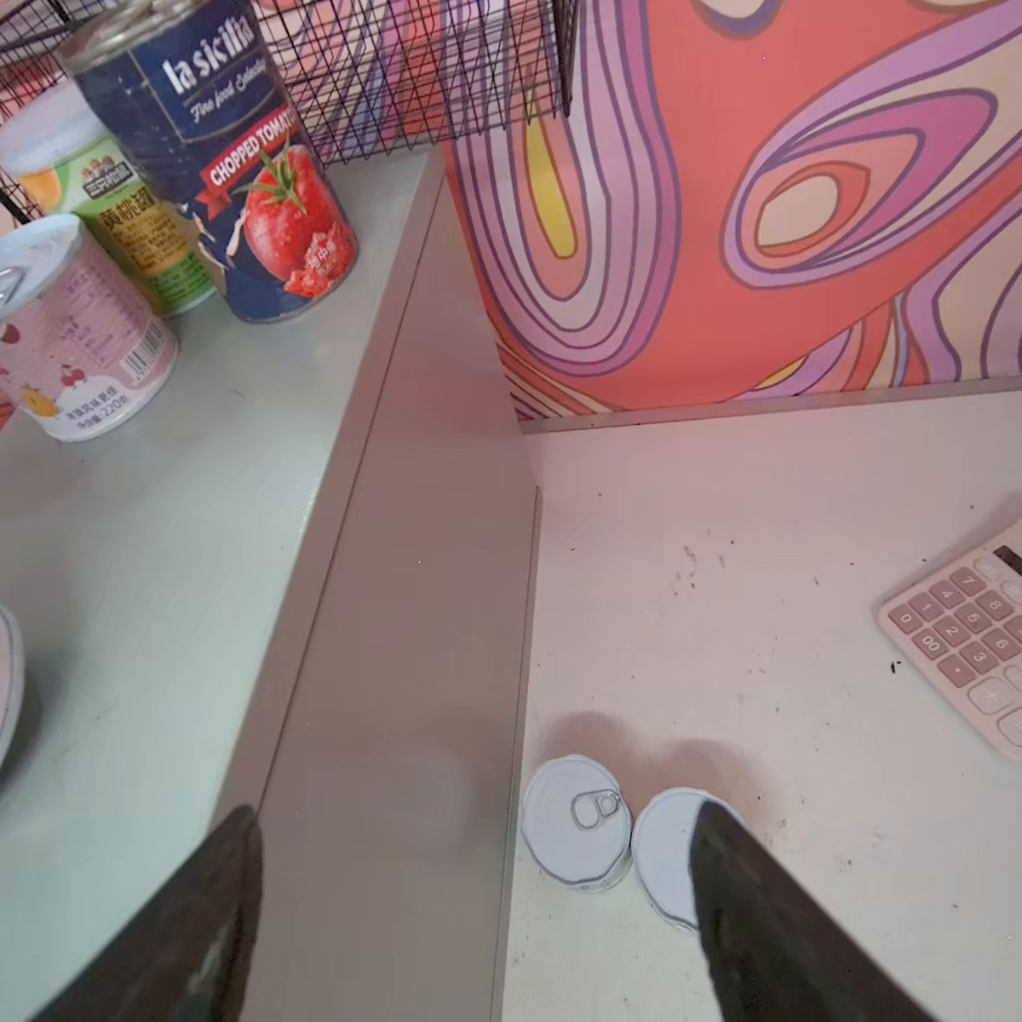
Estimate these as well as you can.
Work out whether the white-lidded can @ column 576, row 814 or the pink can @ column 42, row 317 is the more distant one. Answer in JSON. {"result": "white-lidded can"}
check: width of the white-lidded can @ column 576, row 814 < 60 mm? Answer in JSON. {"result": false}
